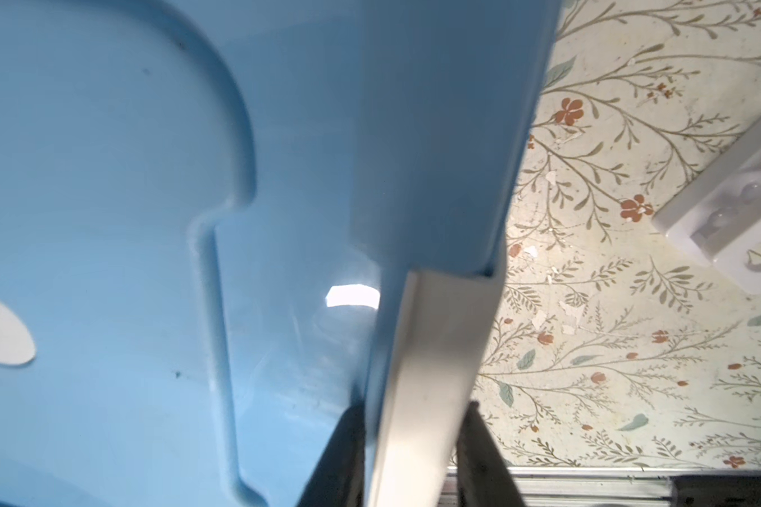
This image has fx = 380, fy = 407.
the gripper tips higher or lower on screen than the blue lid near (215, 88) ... lower
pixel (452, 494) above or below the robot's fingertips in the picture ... below
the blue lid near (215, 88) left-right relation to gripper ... left
